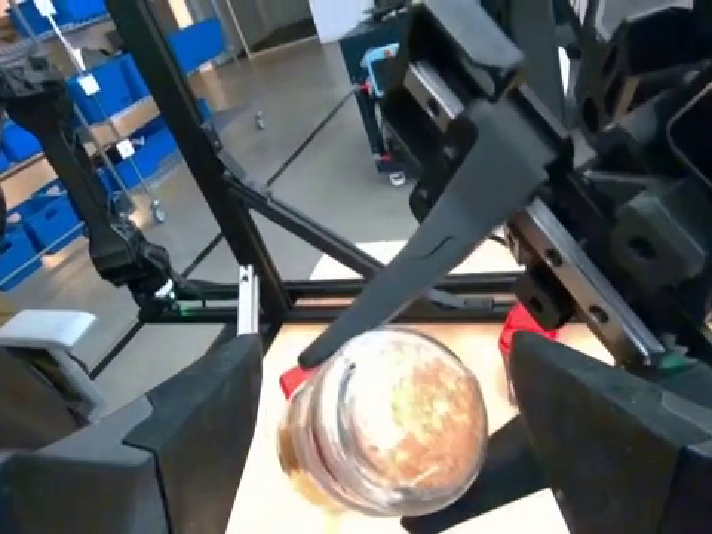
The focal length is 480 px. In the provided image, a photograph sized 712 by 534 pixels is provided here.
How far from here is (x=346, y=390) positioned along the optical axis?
0.092 m

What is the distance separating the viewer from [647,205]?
0.388ft

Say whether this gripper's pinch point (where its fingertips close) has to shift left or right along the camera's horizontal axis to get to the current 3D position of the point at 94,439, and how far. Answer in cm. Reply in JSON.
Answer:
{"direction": "left", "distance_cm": 4.0}

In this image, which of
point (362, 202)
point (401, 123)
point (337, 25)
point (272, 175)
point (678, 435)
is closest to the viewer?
point (678, 435)

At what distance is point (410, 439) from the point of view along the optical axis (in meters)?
0.090

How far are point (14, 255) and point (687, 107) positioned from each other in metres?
3.387

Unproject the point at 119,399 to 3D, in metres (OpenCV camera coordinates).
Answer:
(-1.001, 0.561, 1.973)

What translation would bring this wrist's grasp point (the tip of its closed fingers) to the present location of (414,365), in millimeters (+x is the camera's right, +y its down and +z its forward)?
(5, 1, -14)

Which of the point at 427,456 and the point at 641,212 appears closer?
the point at 427,456

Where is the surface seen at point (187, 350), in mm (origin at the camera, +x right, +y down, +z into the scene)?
(-757, 376, 2116)

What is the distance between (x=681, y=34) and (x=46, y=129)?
68.2 centimetres

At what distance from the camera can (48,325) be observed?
3.360ft

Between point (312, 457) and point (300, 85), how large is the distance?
5445mm

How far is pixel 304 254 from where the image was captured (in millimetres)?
2231

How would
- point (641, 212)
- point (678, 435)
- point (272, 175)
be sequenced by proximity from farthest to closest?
point (272, 175) → point (641, 212) → point (678, 435)

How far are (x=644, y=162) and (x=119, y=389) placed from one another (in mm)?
2272

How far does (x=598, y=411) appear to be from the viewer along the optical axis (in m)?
0.075

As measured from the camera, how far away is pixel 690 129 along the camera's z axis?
0.388ft

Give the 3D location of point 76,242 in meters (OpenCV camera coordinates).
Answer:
(-2.244, -0.197, 3.732)

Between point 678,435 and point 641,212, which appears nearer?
point 678,435

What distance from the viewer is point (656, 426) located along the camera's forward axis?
0.212 ft

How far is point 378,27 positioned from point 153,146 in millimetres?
1999

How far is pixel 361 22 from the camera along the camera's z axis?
103.71 inches

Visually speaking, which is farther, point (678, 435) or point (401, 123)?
point (401, 123)

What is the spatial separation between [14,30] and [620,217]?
4.204m

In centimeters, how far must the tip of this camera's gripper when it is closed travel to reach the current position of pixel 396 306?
1.3

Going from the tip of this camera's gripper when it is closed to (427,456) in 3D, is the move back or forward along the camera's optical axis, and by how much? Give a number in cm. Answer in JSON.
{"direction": "back", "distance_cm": 2.0}
